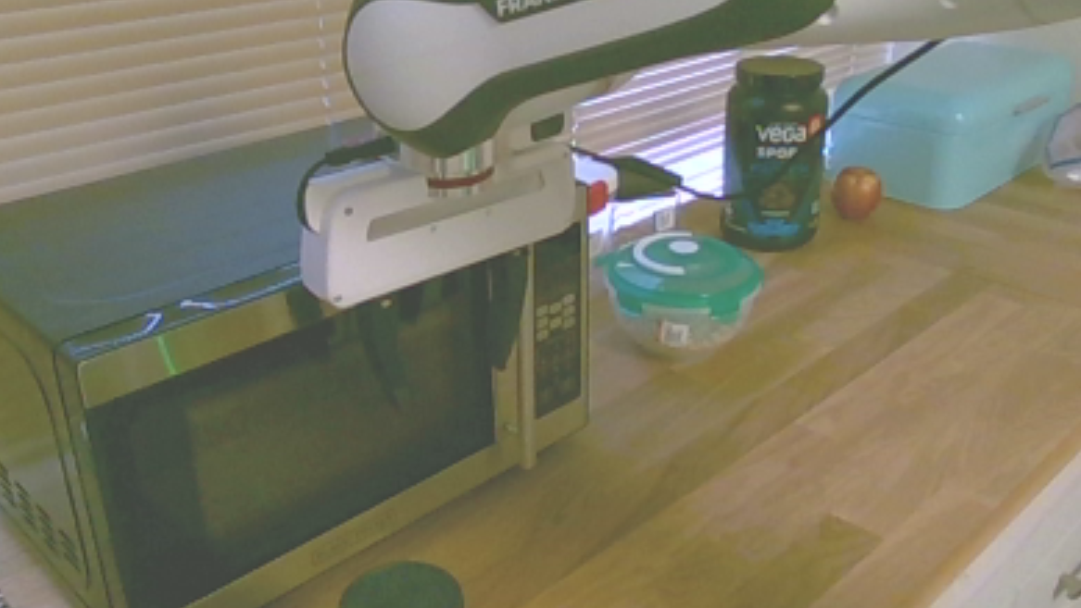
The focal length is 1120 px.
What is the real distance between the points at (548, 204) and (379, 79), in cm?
25.2
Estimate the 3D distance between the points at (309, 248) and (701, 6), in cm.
31.8
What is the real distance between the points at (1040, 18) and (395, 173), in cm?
37.3
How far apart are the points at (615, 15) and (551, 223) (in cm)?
31.9
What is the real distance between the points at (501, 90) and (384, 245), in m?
0.207
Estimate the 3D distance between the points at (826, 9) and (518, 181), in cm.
33.5
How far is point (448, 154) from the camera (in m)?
0.545
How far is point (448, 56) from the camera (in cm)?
50.5
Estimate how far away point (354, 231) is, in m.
0.663
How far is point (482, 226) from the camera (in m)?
0.728
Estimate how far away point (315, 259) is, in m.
0.667
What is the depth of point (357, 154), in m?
0.660
